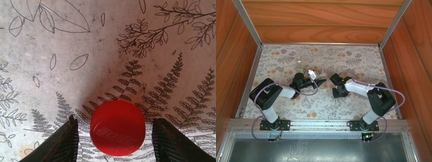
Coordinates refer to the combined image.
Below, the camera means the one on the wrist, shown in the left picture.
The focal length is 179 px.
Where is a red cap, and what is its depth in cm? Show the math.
Pixel: (117, 128)
Opposite edges: (117, 99), (117, 156)
Size in the image = 156 - 99 = 57 px
Real size ≈ 3.1 cm
Depth = focal length * real size / size in the image = 179 * 3.1 / 57 = 9.7 cm
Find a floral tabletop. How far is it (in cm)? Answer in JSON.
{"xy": [185, 72], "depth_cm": 9.0}
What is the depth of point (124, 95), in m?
0.096
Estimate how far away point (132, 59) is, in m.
0.089
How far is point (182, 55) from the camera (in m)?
0.087
